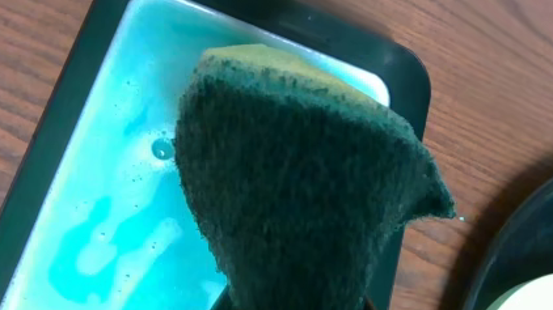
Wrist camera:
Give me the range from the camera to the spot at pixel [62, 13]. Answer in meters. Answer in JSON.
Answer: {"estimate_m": 0.230}
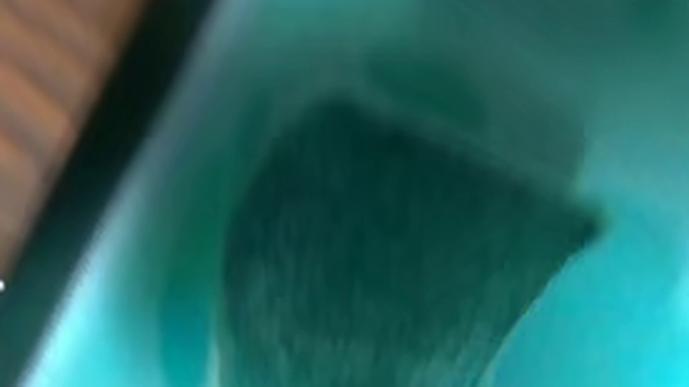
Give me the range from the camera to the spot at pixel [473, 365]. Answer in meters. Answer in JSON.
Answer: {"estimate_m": 0.161}
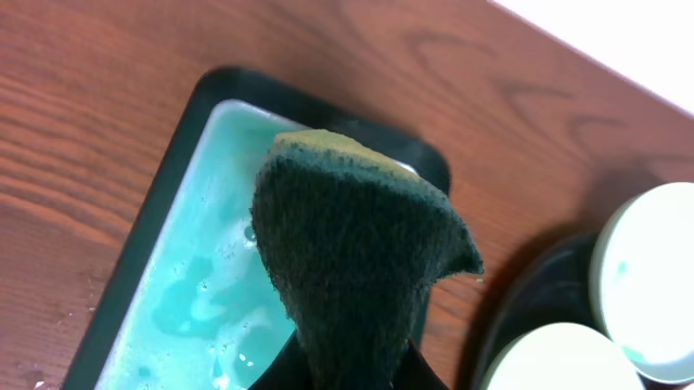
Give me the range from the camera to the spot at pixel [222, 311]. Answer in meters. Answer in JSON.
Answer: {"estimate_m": 0.229}
